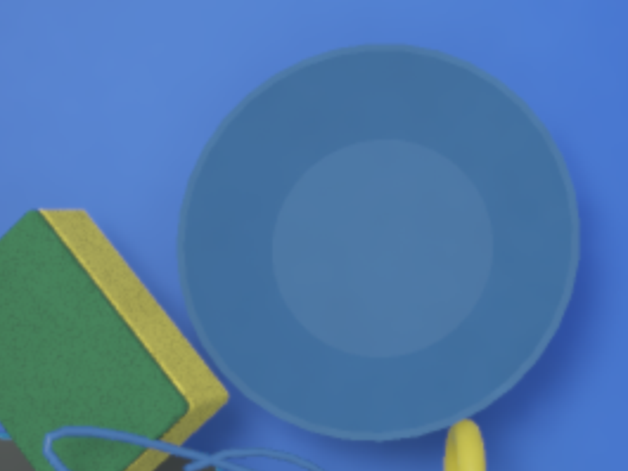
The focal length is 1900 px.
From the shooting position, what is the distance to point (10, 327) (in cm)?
69.4

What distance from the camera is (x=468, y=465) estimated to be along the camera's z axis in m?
0.69

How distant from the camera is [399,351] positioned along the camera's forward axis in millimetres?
728

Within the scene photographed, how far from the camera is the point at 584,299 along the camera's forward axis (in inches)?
29.86

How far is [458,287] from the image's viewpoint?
73.0 centimetres

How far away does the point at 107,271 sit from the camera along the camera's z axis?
70.1 centimetres

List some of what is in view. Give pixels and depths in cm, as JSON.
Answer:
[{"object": "sponge", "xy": [74, 353], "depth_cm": 68.5}]

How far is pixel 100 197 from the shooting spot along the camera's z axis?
75.0 centimetres
